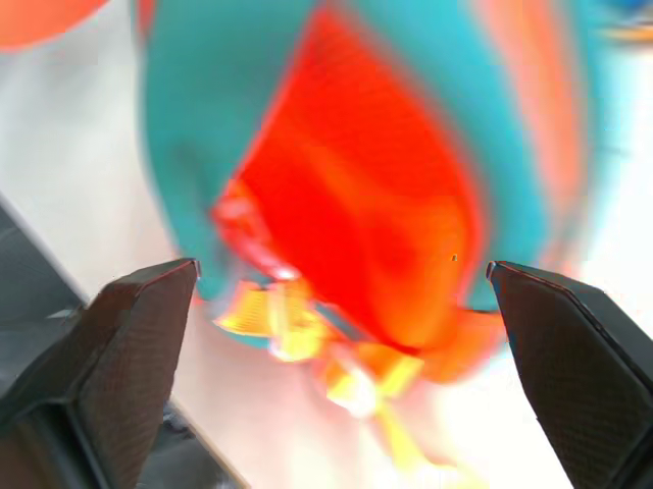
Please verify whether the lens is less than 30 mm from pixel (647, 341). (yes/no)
no
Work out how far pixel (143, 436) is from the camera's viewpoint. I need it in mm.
roughly 70 mm
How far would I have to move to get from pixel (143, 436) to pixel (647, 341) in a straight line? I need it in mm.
roughly 85 mm
